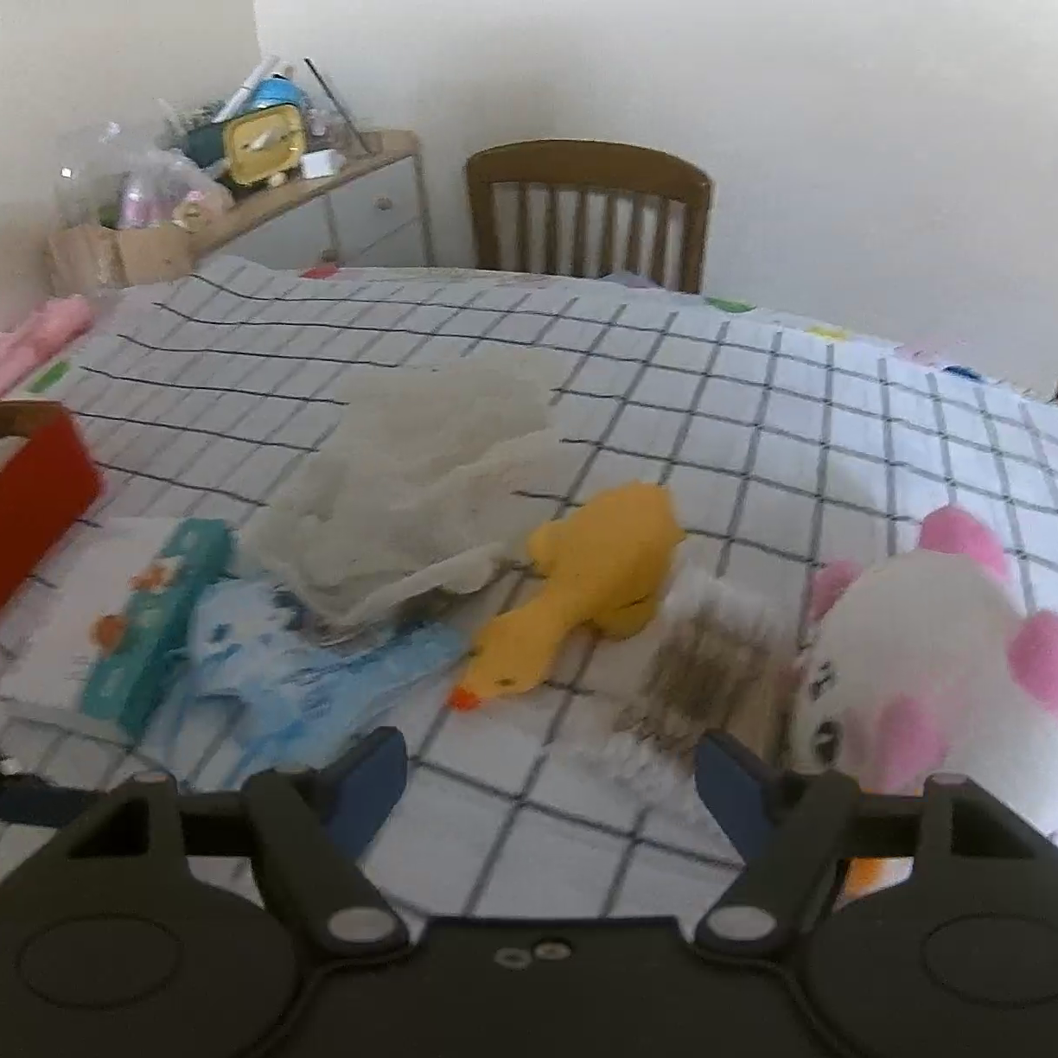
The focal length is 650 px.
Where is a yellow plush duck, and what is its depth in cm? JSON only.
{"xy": [600, 559], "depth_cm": 23.3}
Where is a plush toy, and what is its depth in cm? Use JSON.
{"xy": [926, 672], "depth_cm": 13.4}
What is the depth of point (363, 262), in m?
0.951
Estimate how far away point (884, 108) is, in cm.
70.7
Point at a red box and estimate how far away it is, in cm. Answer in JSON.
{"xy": [4, 540], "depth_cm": 26.1}
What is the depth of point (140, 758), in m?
0.208
